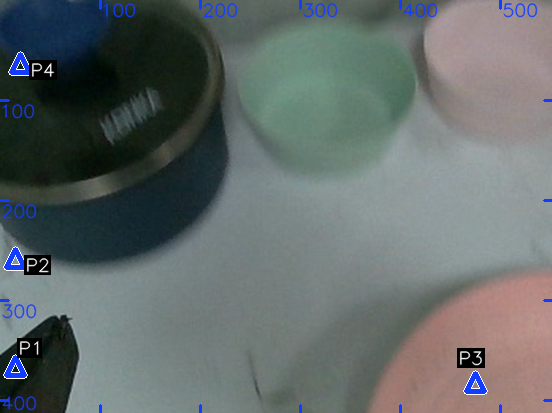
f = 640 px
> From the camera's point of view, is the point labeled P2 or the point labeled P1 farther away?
point labeled P2
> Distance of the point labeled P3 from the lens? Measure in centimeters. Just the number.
33.3
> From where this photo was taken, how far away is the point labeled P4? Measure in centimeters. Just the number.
36.8
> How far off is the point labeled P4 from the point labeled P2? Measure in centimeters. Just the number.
12.5
